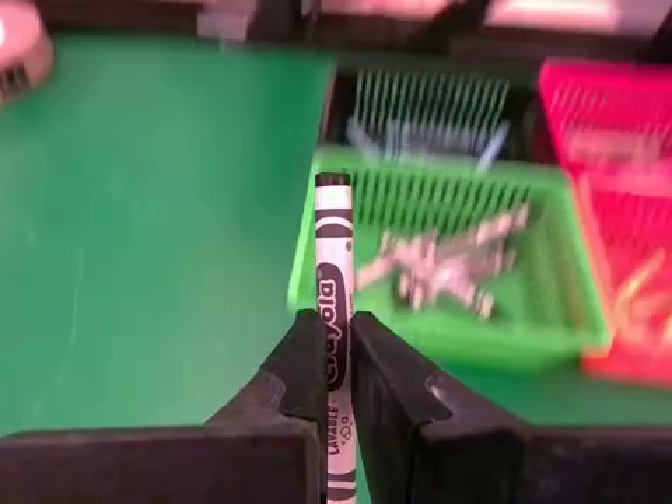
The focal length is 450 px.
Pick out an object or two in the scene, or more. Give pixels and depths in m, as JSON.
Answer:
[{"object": "crayon", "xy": [332, 322], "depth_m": 0.096}]

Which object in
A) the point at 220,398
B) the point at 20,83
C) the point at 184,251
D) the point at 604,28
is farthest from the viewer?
the point at 604,28

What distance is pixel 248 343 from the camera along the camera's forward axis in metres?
0.27

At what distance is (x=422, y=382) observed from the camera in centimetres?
7.1

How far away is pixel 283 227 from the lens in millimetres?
318

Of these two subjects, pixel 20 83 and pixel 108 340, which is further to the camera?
pixel 20 83

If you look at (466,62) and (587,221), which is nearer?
(587,221)

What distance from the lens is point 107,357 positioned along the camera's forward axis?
0.25m

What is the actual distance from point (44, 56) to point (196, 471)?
488mm

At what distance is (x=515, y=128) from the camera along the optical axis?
35.6cm

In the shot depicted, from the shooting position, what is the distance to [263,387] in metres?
0.07

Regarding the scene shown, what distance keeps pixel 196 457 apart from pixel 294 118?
37.9 cm

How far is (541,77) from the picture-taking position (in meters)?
0.34

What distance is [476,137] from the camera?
0.36 meters

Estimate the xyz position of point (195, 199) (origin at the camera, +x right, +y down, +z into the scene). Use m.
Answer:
(-0.104, -0.039, 0.327)

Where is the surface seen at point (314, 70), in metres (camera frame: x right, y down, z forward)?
(-0.022, -0.173, 0.433)

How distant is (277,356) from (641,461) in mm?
55

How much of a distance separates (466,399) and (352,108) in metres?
0.32
